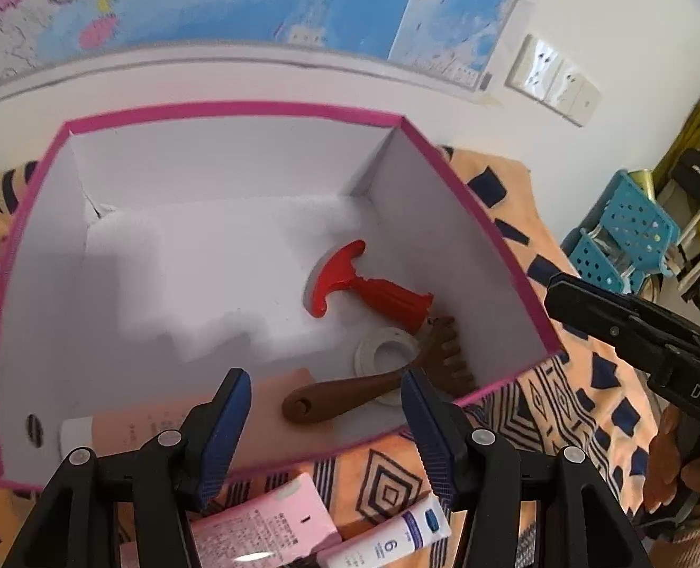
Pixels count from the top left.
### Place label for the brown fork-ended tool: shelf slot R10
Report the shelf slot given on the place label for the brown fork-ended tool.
The label gives shelf slot R10.

### camera to the brown wooden back scratcher located at (358,390) distance pls
Roughly is fine.
Around 0.19 m

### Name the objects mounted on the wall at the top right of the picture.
White wall switches or sockets

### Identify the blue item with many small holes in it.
It is a blue plastic basket.

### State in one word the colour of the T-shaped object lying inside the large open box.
Red

